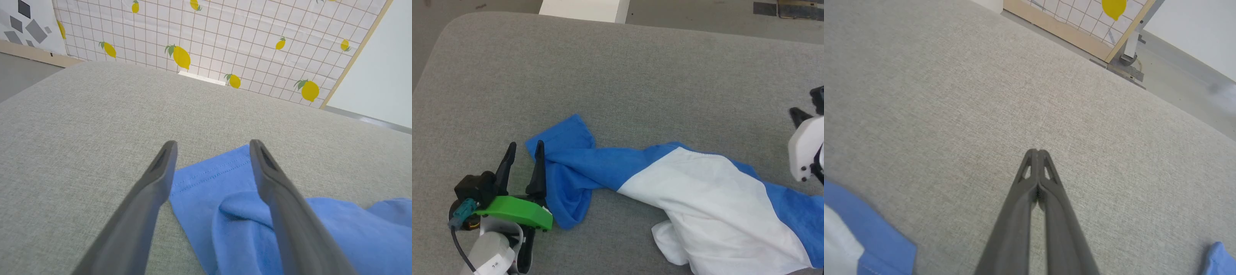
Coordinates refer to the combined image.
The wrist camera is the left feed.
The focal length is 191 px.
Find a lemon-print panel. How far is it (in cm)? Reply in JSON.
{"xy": [210, 38], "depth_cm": 78.6}
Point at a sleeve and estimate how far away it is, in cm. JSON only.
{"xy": [237, 232], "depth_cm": 14.4}
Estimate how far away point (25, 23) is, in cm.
86.0
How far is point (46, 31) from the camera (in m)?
0.871
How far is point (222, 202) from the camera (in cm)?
16.6
